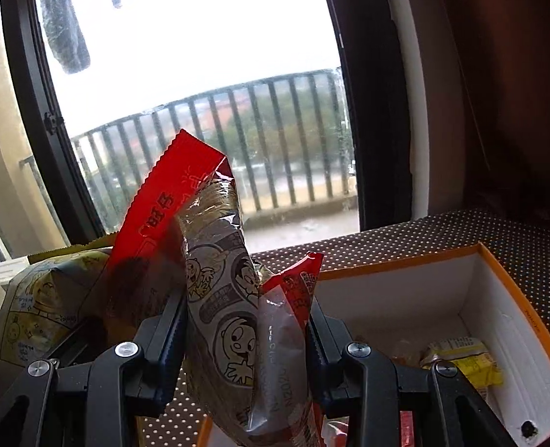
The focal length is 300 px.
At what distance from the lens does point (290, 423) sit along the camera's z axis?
0.078 meters

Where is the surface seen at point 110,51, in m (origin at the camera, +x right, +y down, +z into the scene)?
(-0.366, -0.397, 0.533)

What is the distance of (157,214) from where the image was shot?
118 millimetres

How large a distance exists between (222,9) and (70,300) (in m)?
0.646

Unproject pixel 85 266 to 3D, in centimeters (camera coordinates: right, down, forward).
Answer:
(-8.2, 1.9, 11.1)

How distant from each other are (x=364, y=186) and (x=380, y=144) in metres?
0.108

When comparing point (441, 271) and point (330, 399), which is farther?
point (441, 271)

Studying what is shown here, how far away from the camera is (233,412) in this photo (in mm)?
82

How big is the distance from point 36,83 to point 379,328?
0.840 meters

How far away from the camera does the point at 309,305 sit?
9.7 centimetres

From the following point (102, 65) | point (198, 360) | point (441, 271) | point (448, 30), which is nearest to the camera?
point (198, 360)

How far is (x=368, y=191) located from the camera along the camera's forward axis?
0.688 metres

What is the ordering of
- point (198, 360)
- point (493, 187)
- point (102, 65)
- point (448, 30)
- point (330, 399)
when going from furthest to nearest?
point (102, 65), point (493, 187), point (448, 30), point (198, 360), point (330, 399)

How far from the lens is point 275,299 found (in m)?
0.094

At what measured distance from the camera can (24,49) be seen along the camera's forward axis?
432mm

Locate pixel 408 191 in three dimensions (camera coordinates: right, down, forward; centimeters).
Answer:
(31.2, -7.3, 65.1)

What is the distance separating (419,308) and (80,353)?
346mm

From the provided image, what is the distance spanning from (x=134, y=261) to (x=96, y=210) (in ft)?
2.378

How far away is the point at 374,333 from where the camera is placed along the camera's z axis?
33.4cm

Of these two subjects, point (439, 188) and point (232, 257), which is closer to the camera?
point (232, 257)

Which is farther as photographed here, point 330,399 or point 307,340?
point 307,340

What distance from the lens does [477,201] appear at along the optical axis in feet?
1.785

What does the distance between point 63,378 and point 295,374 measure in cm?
6.7
